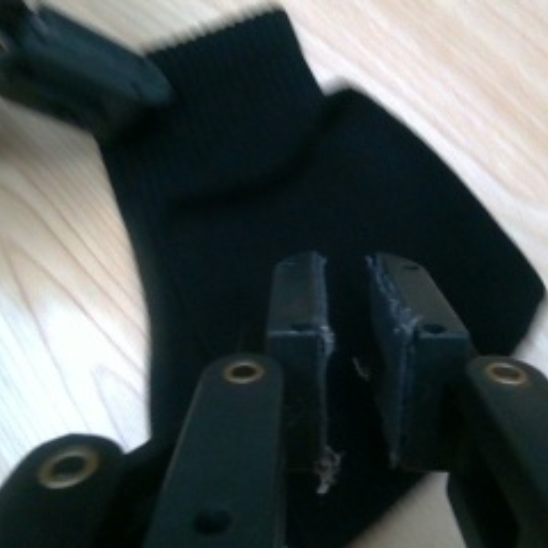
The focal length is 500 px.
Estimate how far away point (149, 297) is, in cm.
14.2
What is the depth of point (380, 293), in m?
0.09
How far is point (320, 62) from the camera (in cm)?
17.2
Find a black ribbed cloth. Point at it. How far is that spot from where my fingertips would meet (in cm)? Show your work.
Where the fingertips would meet: at (335, 302), depth ≈ 11.2 cm
Black ribbed cloth: at (275, 170), depth ≈ 14.9 cm
Forward = object depth - fingertip depth = 14.9 - 11.2 = 3.7 cm
Right of the fingertips ≈ -1.5 cm
Down from the fingertips ≈ -3.8 cm
Total distance = √(forward² + right² + down²) = √(3.7² + (-1.5)² + (-3.8)²) = 5.5 cm
